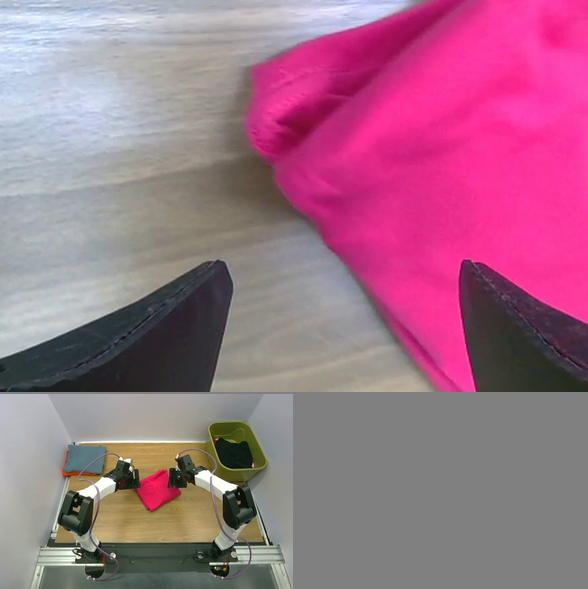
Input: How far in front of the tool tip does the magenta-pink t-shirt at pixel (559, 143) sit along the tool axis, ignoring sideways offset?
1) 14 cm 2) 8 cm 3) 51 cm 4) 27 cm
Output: 2)
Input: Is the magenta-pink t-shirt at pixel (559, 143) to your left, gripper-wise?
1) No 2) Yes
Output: 1)
